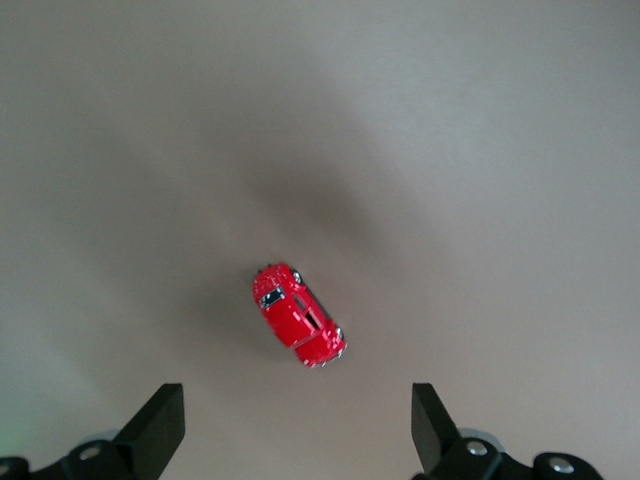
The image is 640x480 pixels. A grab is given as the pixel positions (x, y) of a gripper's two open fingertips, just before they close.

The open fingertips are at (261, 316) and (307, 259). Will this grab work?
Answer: Yes

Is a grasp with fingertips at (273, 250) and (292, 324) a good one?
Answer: No

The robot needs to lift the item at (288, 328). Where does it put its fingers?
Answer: [[267, 326], [330, 284]]

